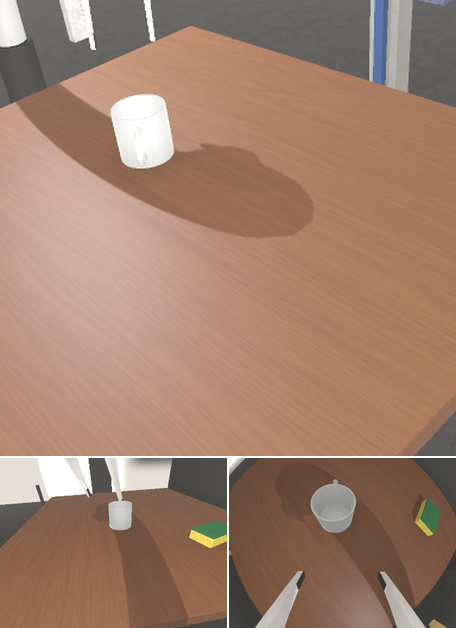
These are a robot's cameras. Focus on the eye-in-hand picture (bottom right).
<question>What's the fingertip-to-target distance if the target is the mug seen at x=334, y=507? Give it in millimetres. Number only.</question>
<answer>202</answer>
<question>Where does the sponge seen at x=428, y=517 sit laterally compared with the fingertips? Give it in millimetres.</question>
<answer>right: 259</answer>
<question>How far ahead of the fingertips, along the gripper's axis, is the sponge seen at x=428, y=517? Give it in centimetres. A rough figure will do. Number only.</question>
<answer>15</answer>
